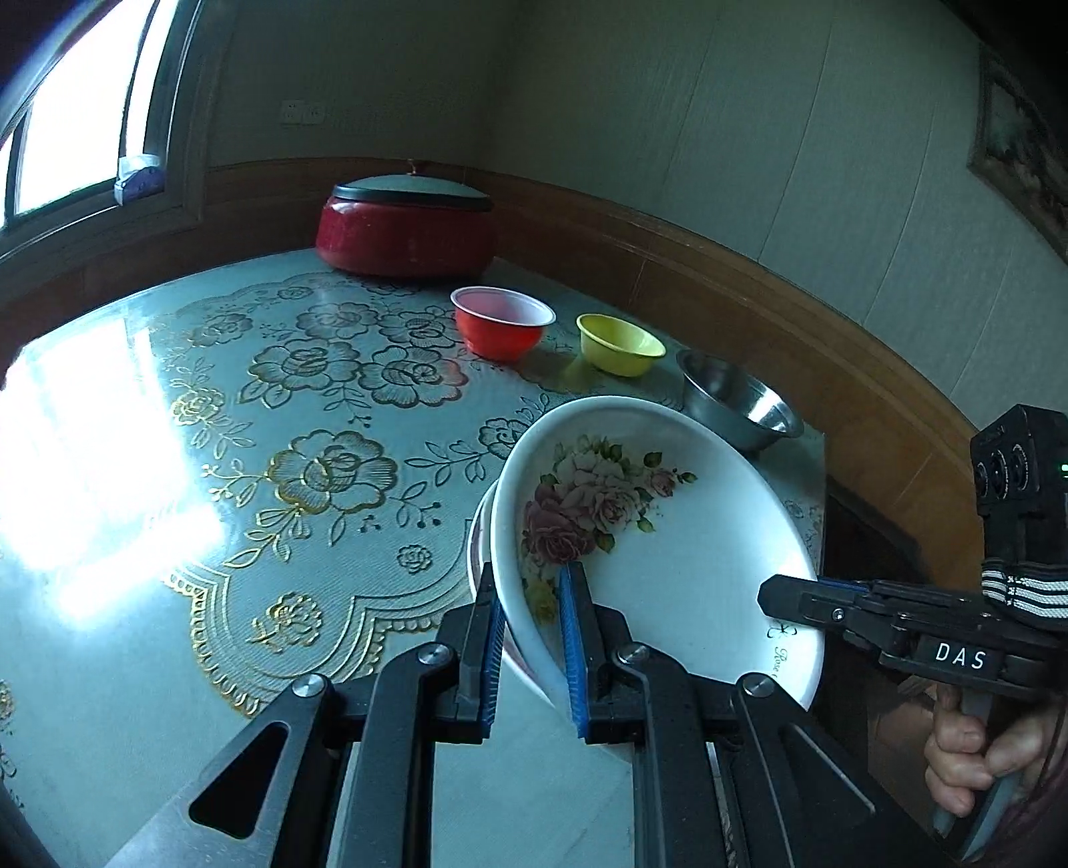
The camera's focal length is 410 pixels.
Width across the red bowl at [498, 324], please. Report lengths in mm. 90mm
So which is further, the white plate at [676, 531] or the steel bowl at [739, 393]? The steel bowl
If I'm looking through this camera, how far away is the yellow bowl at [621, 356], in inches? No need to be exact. 17in
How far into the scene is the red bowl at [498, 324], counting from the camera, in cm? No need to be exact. 38cm
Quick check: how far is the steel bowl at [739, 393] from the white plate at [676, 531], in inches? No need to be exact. 15in
